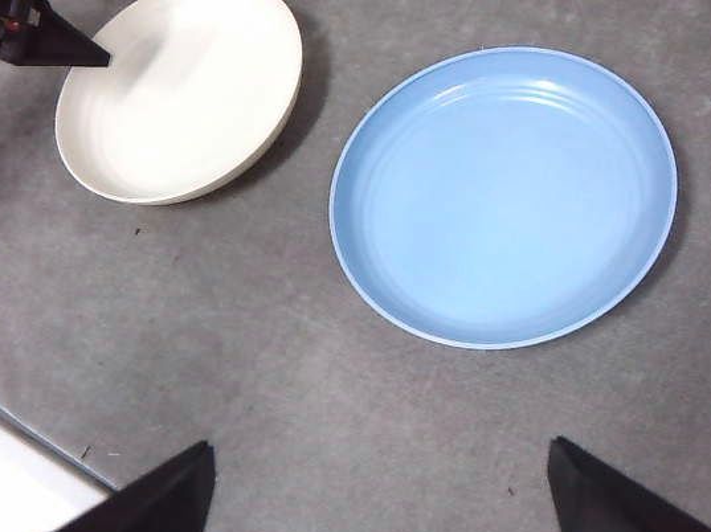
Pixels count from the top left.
- In which direction and by how much should the end effector translate sideways to align with the white plate at pixel x=192, y=98? No need to be exact.
- 15 cm to the left, more or less.
- The blue plate at pixel x=505, y=192 sits on which side of the fingers, left or right?
- The answer is right.
- In the image, to point at the white plate at pixel x=192, y=98, up or down for the end effector?
- Looks like up.
- Along the hand's up/down axis, how far is the blue plate at pixel x=505, y=192 from the gripper's pointing line? No need to be exact.
- 1 cm up.
- Robot, how far forward along the gripper's axis is the white plate at pixel x=192, y=98 from your fingertips? No need to be exact.
- Around 39 cm to go.
